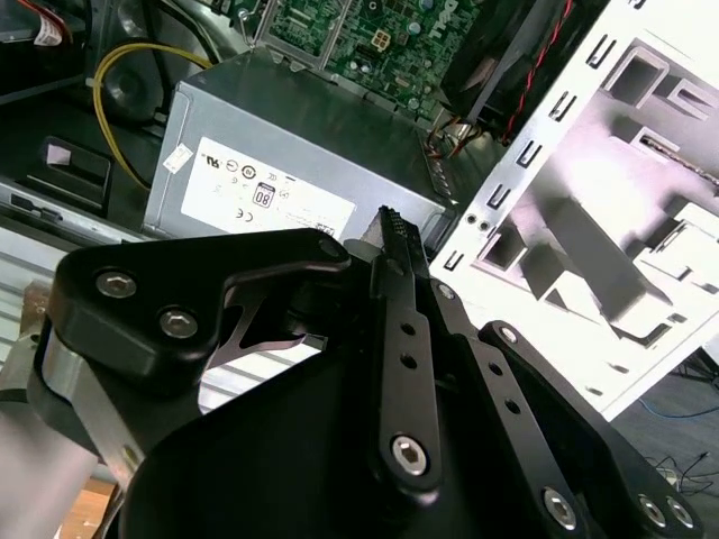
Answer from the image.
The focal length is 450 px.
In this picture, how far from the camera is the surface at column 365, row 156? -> 22.1 centimetres
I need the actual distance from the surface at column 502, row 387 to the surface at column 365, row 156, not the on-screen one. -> 15.6 centimetres
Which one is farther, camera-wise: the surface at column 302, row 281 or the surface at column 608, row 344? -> the surface at column 608, row 344
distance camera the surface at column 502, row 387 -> 8.8 centimetres
